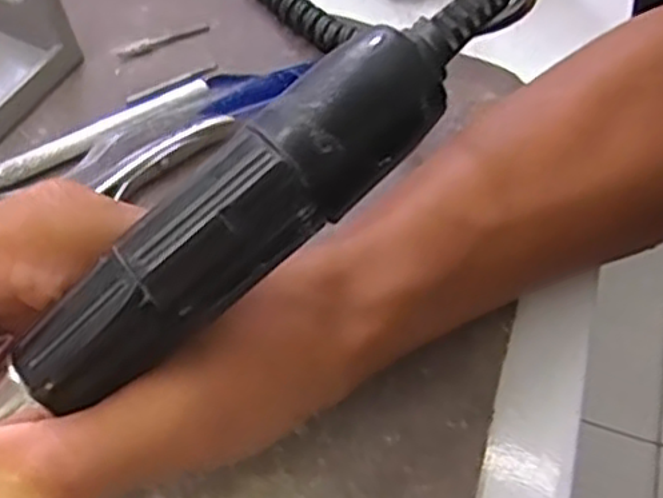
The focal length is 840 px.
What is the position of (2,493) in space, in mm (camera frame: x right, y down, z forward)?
(-64, 47, 158)

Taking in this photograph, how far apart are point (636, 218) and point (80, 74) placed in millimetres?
222

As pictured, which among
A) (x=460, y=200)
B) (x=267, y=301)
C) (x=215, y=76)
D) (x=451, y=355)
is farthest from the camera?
(x=215, y=76)

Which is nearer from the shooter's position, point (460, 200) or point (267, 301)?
point (267, 301)

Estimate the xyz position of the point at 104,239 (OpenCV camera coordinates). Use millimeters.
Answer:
(-50, -2, 185)

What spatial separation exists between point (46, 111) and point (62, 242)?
0.17m

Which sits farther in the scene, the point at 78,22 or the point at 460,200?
the point at 78,22

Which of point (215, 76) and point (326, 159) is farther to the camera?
point (215, 76)

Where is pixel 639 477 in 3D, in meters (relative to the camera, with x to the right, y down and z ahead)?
(0.398, 0.296, 1.092)

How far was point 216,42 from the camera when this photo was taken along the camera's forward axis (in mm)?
365

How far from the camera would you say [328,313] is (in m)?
0.22

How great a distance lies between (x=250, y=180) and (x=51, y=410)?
6.3 cm

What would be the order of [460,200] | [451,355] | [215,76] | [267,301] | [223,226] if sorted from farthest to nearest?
[215,76] > [451,355] > [460,200] > [267,301] > [223,226]

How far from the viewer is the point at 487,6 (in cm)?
18.4

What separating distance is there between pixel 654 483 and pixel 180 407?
1.05m

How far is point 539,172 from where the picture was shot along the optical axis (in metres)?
0.27

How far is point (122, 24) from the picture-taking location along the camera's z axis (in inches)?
14.28

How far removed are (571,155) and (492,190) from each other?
3.1 cm

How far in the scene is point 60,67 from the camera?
336 millimetres

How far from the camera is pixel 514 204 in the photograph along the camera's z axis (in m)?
0.26

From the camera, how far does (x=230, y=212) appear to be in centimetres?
17.0

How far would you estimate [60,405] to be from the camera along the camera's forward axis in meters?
0.17

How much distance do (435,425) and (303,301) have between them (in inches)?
3.01
